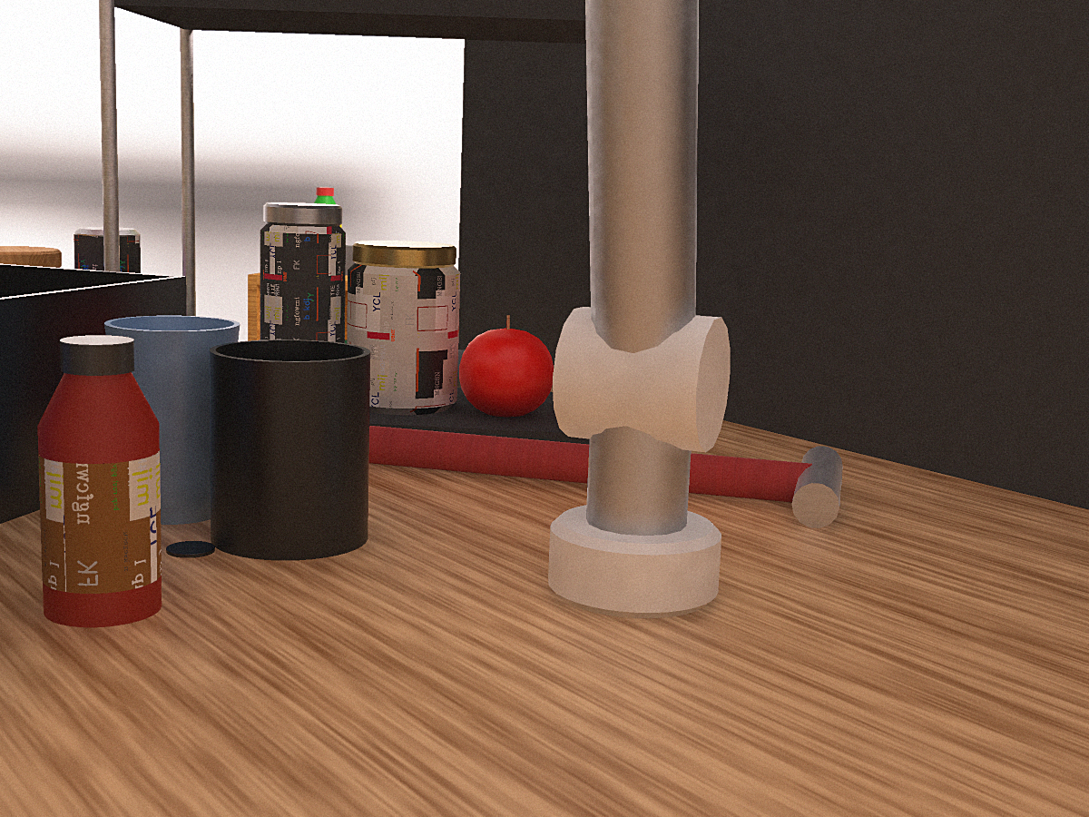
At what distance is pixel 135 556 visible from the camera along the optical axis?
566 millimetres

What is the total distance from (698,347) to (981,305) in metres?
0.378

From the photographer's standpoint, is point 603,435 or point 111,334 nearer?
point 603,435

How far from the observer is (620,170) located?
564 millimetres

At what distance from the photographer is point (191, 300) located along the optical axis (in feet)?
3.569

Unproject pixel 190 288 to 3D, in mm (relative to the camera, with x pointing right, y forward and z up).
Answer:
(-290, 1085, 98)

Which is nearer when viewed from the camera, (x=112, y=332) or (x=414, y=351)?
(x=112, y=332)

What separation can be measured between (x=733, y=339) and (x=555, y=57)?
341 millimetres

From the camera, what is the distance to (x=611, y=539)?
59.8 cm

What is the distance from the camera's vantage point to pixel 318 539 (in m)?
0.669

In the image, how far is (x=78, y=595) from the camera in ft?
1.835

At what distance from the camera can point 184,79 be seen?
105.5 cm

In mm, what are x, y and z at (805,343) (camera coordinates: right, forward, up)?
(199, 1010, 49)

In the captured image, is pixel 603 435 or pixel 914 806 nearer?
pixel 914 806

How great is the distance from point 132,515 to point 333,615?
97mm

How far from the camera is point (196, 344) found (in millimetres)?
700

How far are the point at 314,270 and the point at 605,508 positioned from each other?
0.432 m
